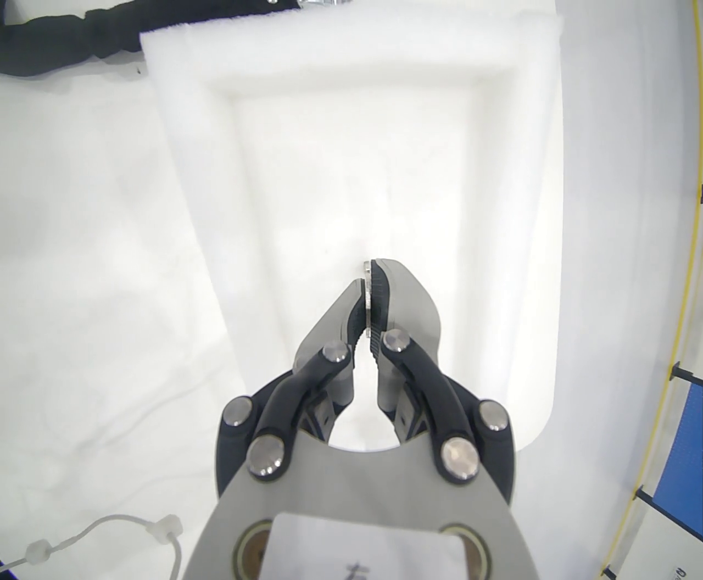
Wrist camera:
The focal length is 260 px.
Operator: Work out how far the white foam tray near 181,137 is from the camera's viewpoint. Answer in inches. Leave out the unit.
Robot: 6.1
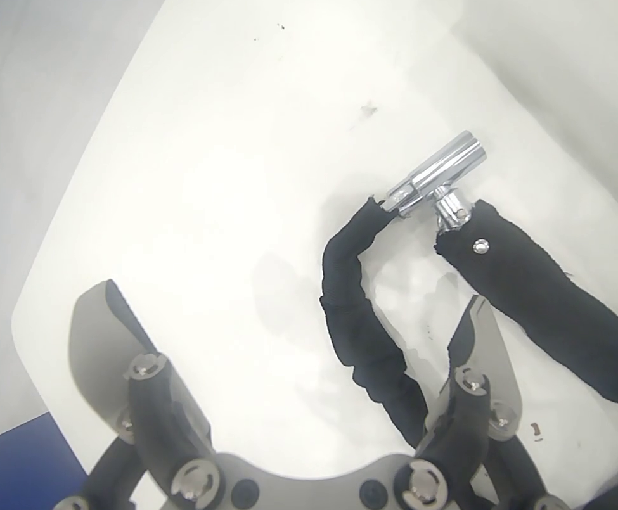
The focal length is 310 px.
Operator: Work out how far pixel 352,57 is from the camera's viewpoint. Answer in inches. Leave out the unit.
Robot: 7.3
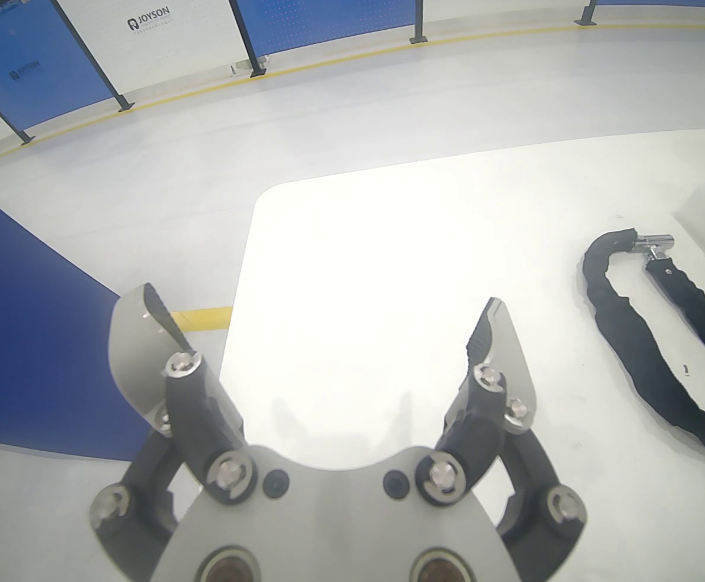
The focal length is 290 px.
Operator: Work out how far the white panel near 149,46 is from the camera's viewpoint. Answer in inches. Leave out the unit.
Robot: 86.4
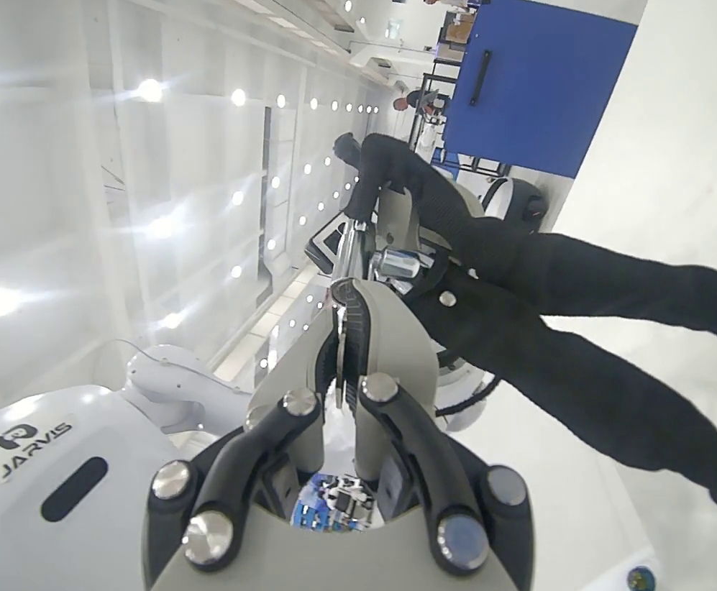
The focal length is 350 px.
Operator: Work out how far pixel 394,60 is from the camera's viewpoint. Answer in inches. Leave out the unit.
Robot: 223.3
